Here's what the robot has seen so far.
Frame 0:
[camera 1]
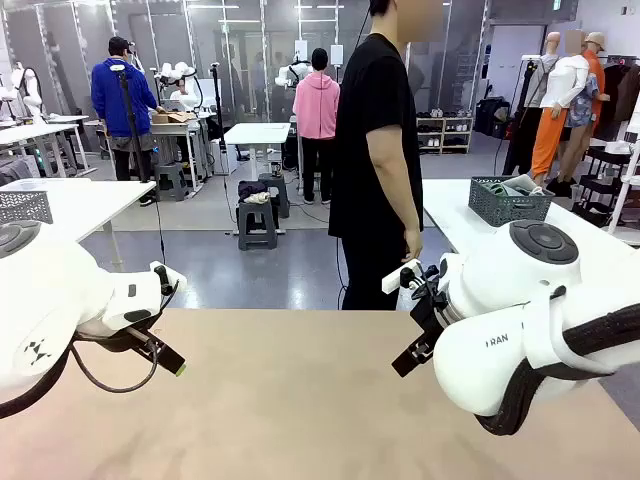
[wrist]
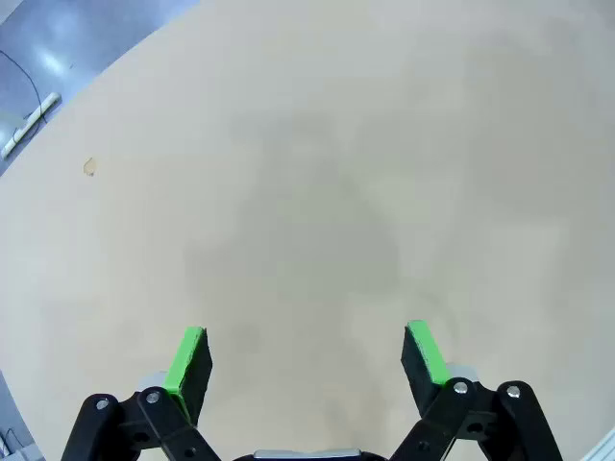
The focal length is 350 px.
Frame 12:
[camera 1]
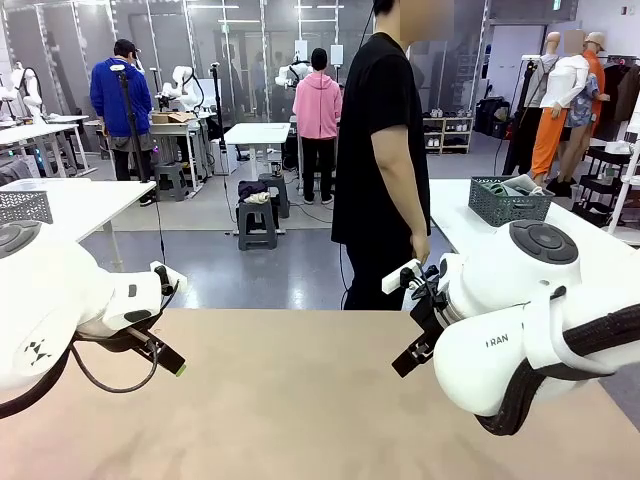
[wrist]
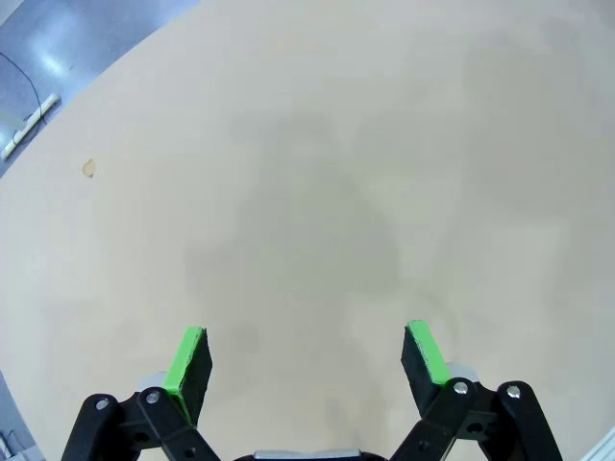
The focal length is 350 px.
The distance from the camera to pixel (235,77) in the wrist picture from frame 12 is 11.1 inches.
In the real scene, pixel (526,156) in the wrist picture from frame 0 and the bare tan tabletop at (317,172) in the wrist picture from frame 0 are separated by 7.0 inches, point to point.
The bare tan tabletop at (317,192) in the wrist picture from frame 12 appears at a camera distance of 10.3 inches.
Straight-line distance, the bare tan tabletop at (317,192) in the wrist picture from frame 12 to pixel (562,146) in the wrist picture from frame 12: 8.8 inches.
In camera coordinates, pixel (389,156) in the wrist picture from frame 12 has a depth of 10.2 inches.
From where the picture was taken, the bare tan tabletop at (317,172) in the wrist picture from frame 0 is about 10.4 inches away.
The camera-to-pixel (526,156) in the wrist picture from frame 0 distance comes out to 9.7 inches.
